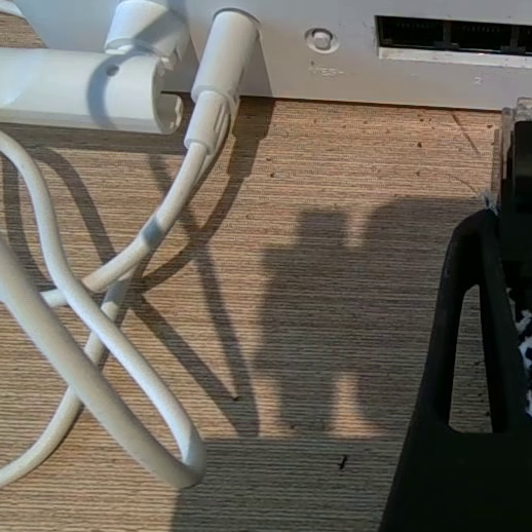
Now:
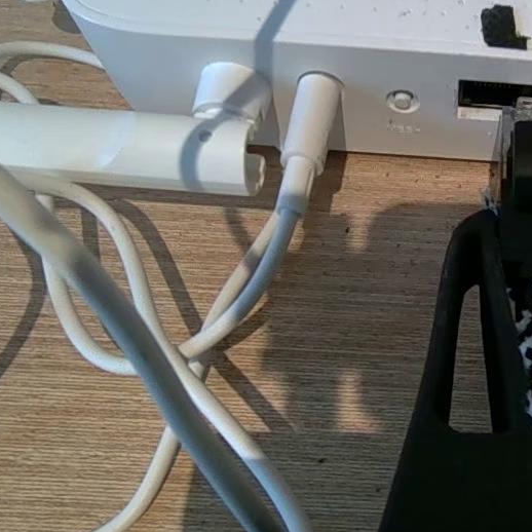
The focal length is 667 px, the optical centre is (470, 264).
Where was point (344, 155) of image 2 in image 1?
[271, 102]
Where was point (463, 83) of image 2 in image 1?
[380, 20]
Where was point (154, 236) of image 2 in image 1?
[76, 183]
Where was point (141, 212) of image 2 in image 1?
[63, 159]
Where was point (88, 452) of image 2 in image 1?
[0, 393]
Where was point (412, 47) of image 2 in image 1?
out of view
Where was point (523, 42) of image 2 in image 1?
out of view
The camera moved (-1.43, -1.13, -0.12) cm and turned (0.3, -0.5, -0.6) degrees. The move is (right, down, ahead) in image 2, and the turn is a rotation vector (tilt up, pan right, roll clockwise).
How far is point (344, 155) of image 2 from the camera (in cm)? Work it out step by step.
In image 1: (271, 102)
Lens distortion: small
Corrected for the turn = (271, 102) rotated by (-0.3, 0.5, 0.6) degrees = (279, 104)
Parallax in x = 279 - 344 = -65 px
Pixels from centre = 279 - 470 = -191 px
Depth = (focal length * move right - pixels from centre * move ahead) / parallax = (667 * (-1.43) - (-191) * (-0.12)) / (-65) = (-953.81 - 22.92) / (-65) = -976.73 / (-65) = 15.0 cm
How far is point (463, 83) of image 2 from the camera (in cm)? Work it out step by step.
In image 1: (380, 20)
Lens distortion: small
Corrected for the turn = (380, 20) rotated by (-0.3, 0.5, 0.6) degrees = (389, 23)
Parallax in x = 389 - 463 = -74 px
Pixels from centre = 389 - 470 = -81 px
Depth = (focal length * move right - pixels from centre * move ahead) / parallax = (667 * (-1.43) - (-81) * (-0.12)) / (-74) = (-953.81 - 9.72) / (-74) = -963.53 / (-74) = 13.0 cm
